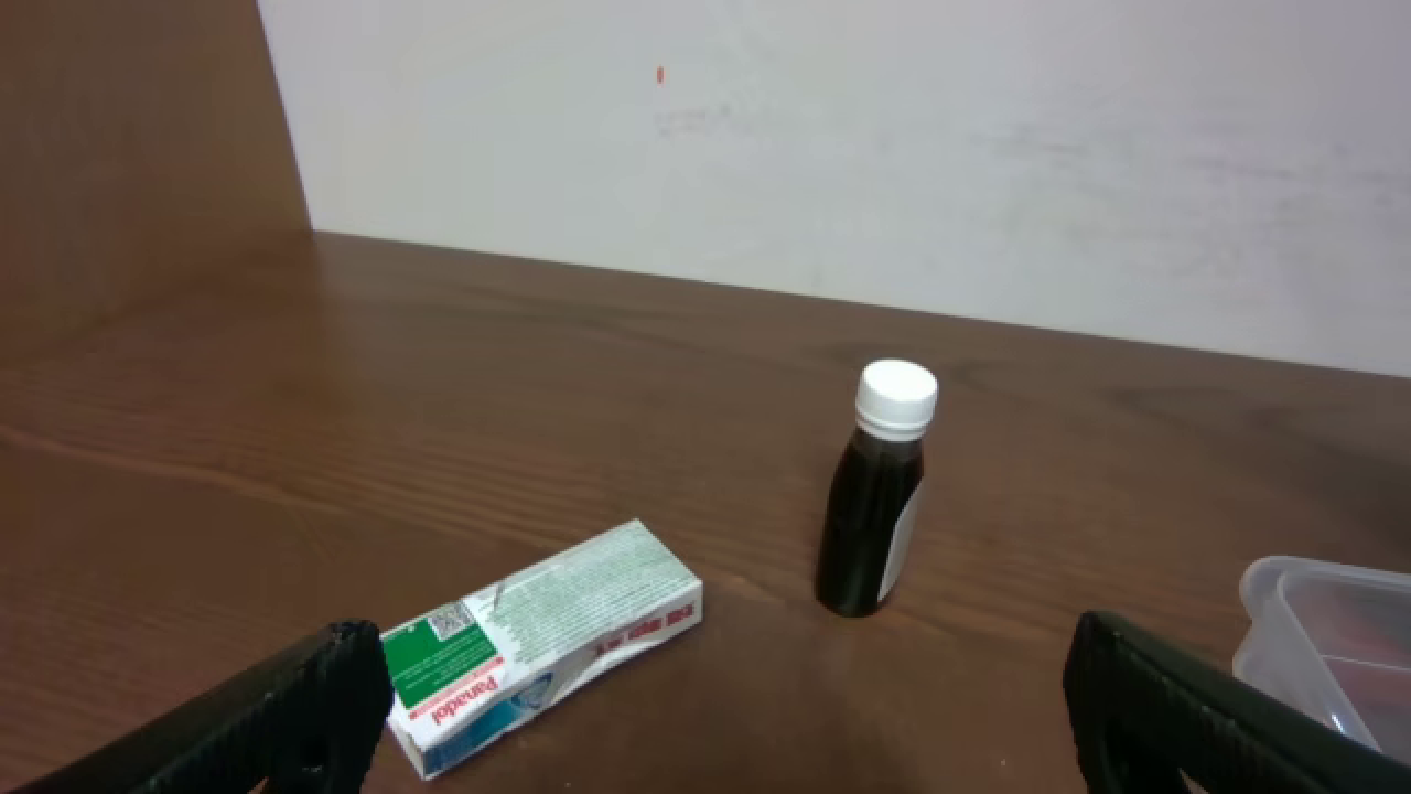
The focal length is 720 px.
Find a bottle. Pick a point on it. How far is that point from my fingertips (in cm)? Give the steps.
Where the fingertips would meet: pixel (703, 652), depth ≈ 9.5 cm
Bottle: pixel (874, 492), depth ≈ 28.6 cm
Forward = object depth - fingertip depth = 28.6 - 9.5 = 19.1 cm
Right of the fingertips ≈ 6.6 cm
Down from the fingertips ≈ 0.4 cm
Straight-line distance = √(forward² + right² + down²) = √(19.1² + 6.6² + 0.4²) = 20.2 cm
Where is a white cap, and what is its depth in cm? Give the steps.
Position in the image: (898, 384)
Edge pixels: (896, 360), (896, 440)
Size in pixels = 440 - 360 = 80 px
True size ≈ 3.1 cm
Distance from the camera = focal length · true size / size in pixels = 720 · 3.1 / 80 = 27.9 cm
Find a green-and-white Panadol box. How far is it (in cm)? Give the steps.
Position in the image: (497, 653)
Edge pixels: (504, 581), (567, 694)
Size in pixels = √((567 - 504)² + (694 - 581)²) = 129 px
True size ≈ 5.0 cm
Distance from the camera = focal length · true size / size in pixels = 720 · 5.0 / 129 = 27.9 cm
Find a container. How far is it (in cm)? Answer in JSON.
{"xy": [1306, 664], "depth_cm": 18.2}
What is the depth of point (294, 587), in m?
0.32
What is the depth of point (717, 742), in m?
0.27
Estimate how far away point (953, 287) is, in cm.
58.1
